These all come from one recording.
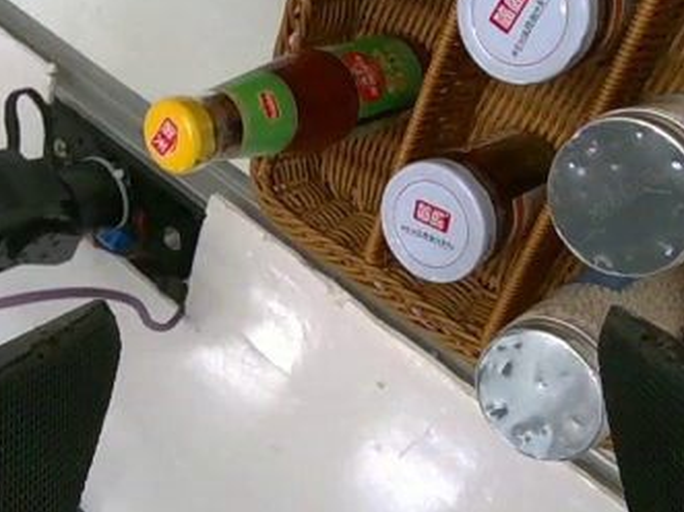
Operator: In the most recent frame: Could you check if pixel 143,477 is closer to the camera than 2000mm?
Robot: Yes
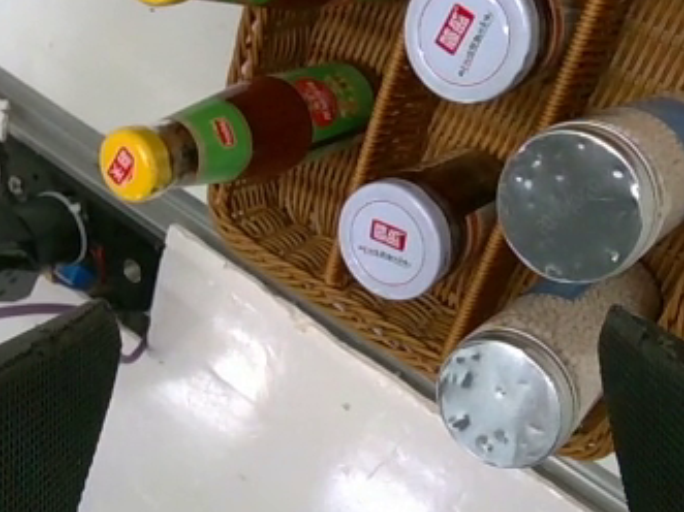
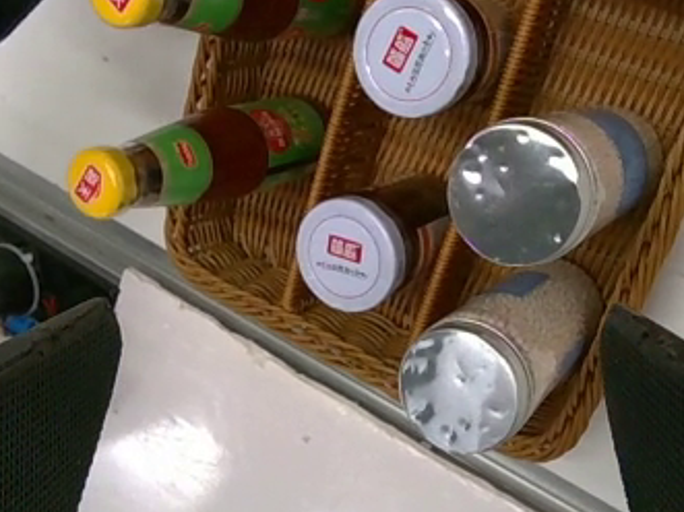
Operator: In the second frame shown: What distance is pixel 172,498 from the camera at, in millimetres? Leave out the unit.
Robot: 757
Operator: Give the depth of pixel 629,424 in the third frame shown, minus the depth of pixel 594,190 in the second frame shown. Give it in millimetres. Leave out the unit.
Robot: -150
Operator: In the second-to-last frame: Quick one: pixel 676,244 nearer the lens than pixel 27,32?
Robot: Yes
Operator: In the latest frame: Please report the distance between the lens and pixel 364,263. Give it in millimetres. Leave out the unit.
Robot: 422
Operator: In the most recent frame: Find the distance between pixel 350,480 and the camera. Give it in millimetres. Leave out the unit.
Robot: 591
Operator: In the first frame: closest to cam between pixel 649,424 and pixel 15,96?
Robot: pixel 649,424
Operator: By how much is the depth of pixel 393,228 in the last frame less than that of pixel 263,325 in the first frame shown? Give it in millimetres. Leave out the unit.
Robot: 232
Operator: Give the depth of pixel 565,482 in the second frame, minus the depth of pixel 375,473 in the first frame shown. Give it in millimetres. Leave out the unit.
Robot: -107
